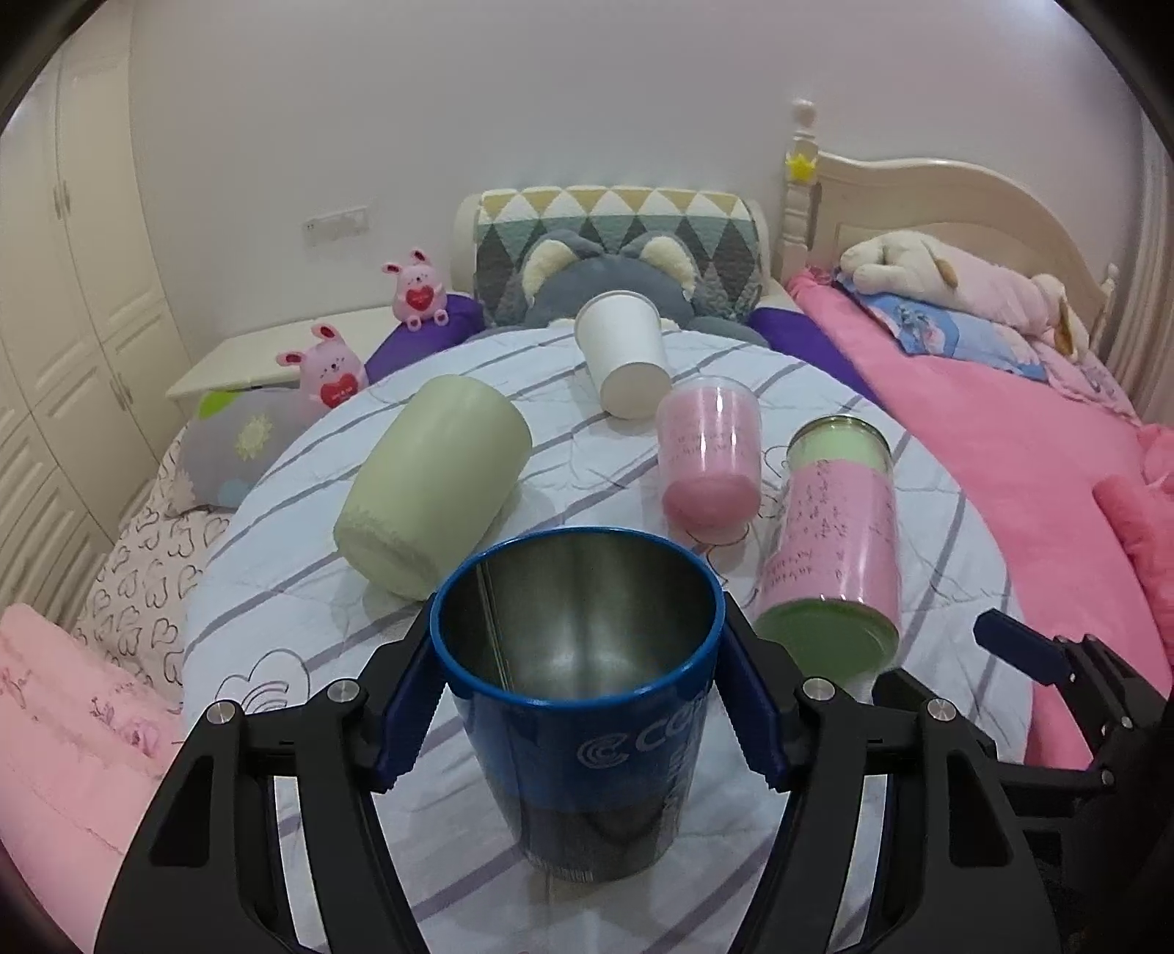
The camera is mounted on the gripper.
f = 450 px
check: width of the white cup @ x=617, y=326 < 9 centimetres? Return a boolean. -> True
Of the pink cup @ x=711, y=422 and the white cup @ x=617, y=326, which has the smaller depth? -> The pink cup.
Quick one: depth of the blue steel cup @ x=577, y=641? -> 12.6 centimetres.
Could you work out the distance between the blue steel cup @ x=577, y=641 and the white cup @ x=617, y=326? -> 24.7 centimetres.
